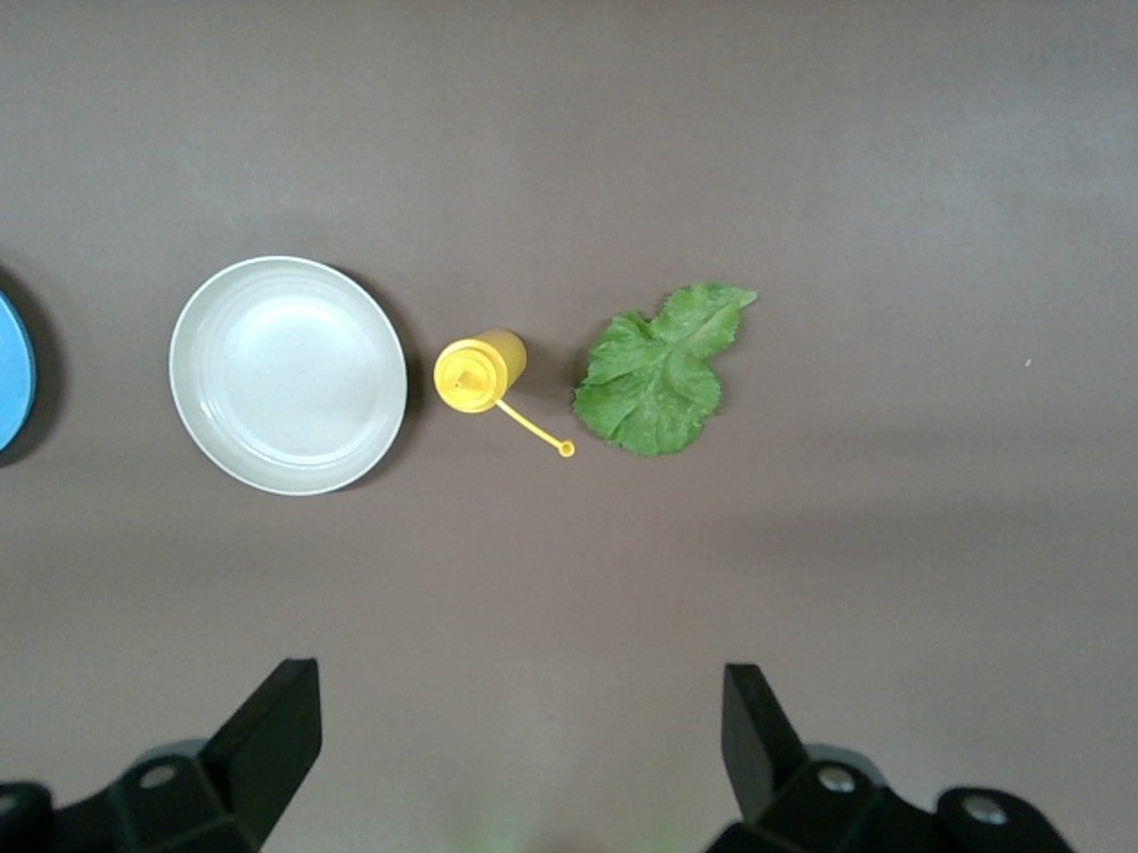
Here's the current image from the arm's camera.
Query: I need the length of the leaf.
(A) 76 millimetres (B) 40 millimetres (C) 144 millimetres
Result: (C)
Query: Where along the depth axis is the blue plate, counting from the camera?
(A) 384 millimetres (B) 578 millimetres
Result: (B)
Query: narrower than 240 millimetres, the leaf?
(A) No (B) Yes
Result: (B)
